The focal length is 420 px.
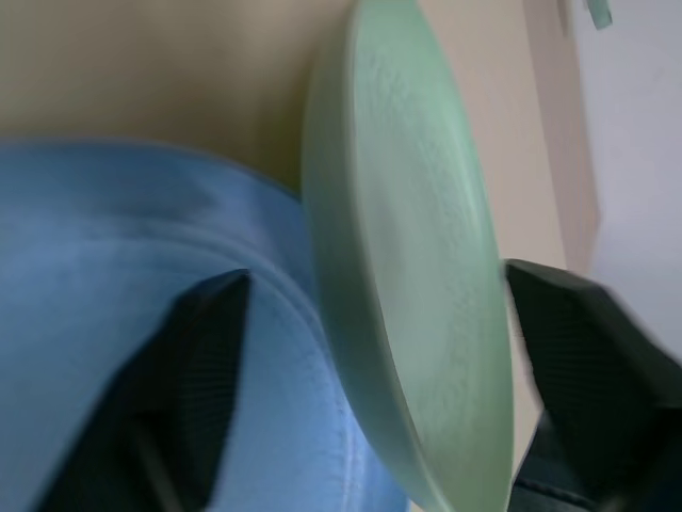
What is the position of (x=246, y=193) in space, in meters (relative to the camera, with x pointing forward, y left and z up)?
(0.119, 0.025, 0.017)

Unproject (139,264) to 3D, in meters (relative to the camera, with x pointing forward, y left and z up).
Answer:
(0.106, 0.050, -0.002)

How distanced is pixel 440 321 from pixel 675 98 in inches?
20.55

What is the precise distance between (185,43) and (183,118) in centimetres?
2.4

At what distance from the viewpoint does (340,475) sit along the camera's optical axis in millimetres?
166

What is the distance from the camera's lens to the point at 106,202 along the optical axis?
0.097 meters

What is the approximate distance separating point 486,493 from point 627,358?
0.391 feet

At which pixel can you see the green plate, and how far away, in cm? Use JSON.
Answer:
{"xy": [415, 244], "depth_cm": 19.9}

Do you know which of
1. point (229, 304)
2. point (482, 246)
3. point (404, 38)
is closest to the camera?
point (229, 304)

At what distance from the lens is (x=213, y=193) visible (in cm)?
11.2

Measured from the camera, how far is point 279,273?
0.137 m

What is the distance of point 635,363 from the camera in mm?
63

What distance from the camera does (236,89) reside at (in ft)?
0.461

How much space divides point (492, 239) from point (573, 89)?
44.1cm

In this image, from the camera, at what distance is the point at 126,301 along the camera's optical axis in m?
0.106

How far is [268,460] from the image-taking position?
0.139m

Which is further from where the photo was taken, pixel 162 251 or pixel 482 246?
pixel 482 246

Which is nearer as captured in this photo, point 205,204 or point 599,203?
point 205,204
